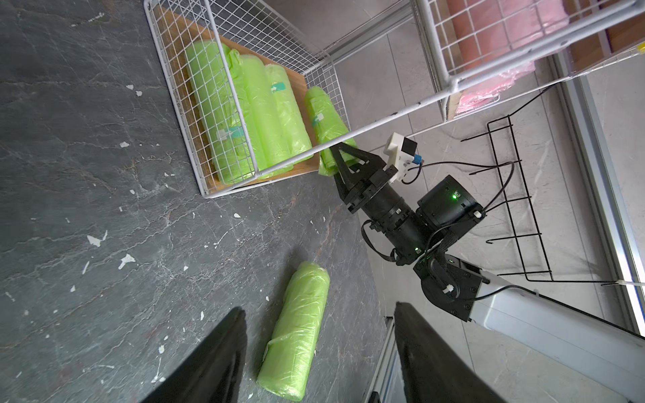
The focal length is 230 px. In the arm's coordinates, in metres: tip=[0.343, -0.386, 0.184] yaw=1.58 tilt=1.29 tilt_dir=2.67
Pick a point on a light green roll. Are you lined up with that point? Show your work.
Light green roll: at (254, 76)
Where the gripper would land if it went straight down: (137, 330)
Gap right in the picture ≈ 0.002 m
Gap up in the picture ≈ 0.249 m
Picture right, in the arm's axes = (cos(yaw), sin(yaw)) = (cos(1.58), sin(1.58)) = (-0.009, 1.000)
Picture up, in the arm's axes = (-sin(yaw), cos(yaw)) = (-1.000, -0.009)
Move = gap right * picture right + gap up * picture up = 0.002 * (-0.009, 1.000) + 0.249 * (-1.000, -0.009) = (-0.249, 0.000) m
New position = tip + move = (0.343, -0.386) + (-0.249, 0.000) = (0.094, -0.386) m
Distance to move = sqrt((-0.249)^2 + 0.000^2) = 0.249 m
Lined up (within 0.02 m)? 0.249 >= 0.02, so no
